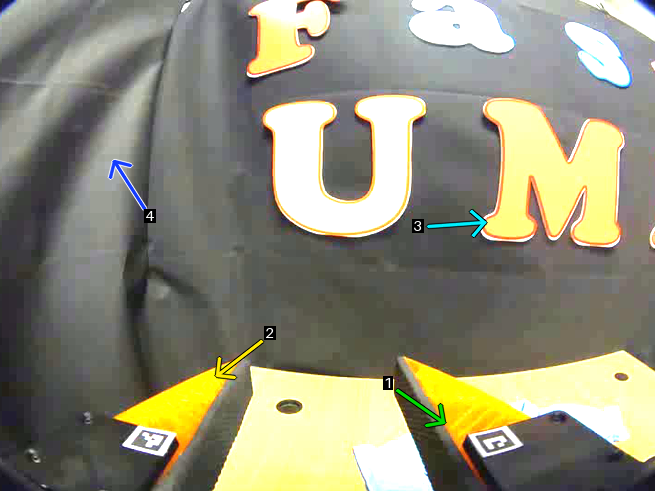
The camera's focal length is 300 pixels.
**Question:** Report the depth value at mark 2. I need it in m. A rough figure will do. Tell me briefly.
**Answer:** 0.12 m or so.

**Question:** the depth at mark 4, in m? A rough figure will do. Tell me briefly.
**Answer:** Close to 0.47 m.

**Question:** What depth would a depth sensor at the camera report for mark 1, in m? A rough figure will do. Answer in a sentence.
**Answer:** It's roughly 0.08 m from the lens.

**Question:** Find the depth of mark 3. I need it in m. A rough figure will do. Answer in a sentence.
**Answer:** It's about 0.50 m away.

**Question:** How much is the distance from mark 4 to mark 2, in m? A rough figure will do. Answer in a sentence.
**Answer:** That's roughly 0.59 m.

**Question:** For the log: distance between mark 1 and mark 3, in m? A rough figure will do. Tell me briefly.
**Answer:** Around 0.50 m.

